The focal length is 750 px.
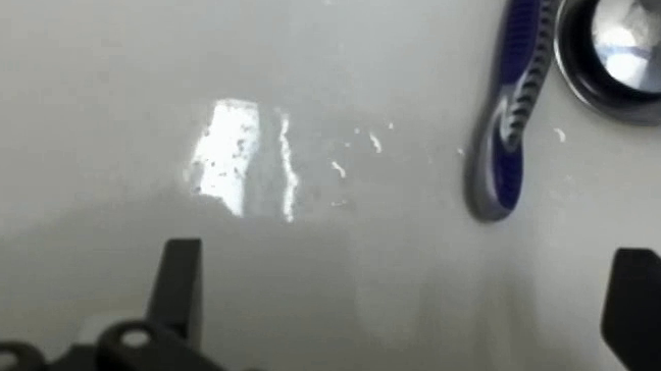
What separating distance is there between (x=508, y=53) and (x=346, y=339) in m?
0.09

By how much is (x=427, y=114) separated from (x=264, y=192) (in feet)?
0.17

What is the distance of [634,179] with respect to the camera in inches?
8.54

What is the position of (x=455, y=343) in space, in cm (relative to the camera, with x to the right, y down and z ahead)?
(3.4, 4.4, 21.0)

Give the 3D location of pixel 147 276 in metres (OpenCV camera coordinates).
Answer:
(-0.049, 0.025, 0.198)

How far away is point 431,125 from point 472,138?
0.01 m

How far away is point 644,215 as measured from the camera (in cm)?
21.6

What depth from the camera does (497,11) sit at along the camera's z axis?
8.43 inches

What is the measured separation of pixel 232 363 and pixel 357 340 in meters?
0.04

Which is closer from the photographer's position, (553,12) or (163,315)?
(163,315)

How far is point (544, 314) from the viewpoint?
213 mm

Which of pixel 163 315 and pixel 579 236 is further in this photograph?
pixel 579 236

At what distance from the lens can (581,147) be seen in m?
0.22

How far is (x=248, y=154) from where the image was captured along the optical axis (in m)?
0.21

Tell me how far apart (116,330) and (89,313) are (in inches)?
3.46

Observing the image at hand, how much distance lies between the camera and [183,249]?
147mm

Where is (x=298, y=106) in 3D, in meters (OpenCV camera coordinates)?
(-0.009, -0.022, 0.209)

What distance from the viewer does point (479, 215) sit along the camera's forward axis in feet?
0.70

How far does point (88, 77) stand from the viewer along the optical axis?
202 millimetres

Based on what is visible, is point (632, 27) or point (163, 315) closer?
point (163, 315)

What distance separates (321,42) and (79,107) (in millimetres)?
70
